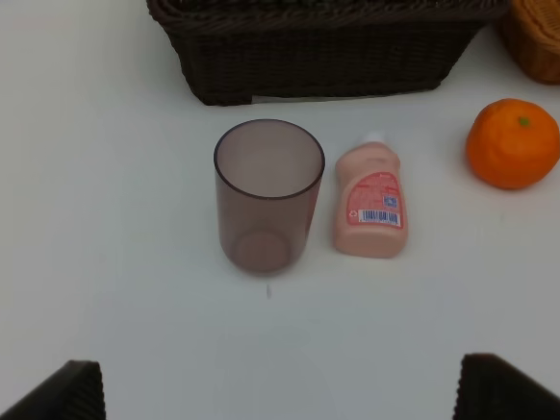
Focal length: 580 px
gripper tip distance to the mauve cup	26.3 centimeters
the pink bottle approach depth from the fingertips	28.2 centimeters
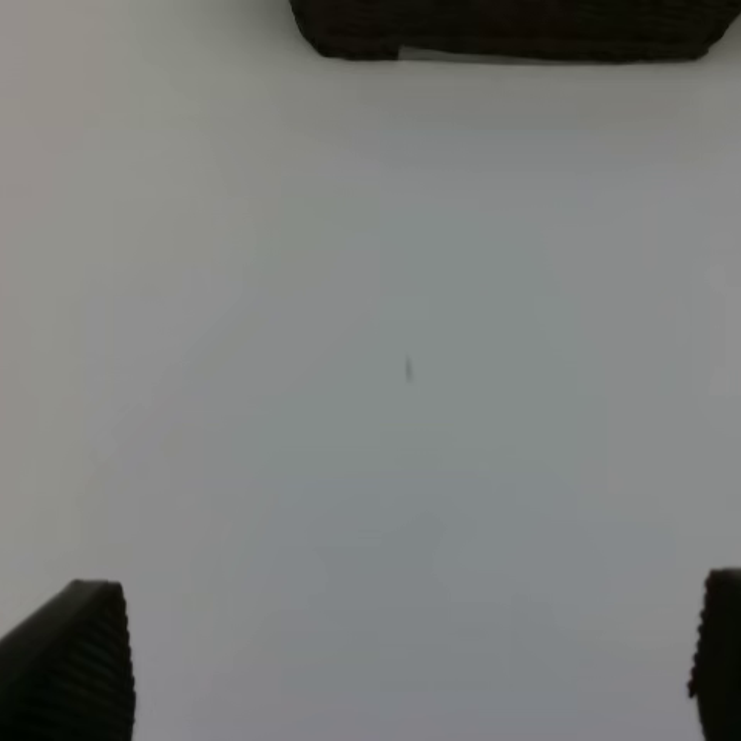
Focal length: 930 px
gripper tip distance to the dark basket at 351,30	42.8 centimeters
